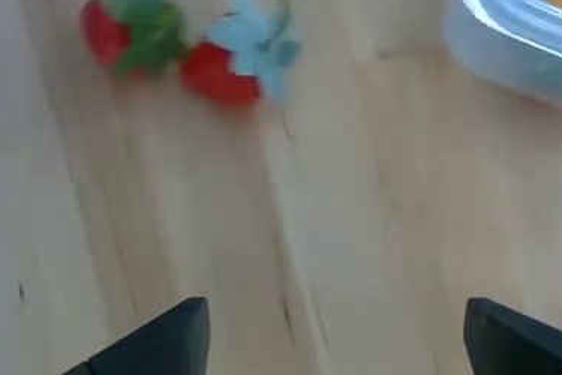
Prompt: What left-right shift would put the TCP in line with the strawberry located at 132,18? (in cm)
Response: 6.9 cm left

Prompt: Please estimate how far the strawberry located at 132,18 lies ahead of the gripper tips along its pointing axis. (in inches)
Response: approx. 3.3 in

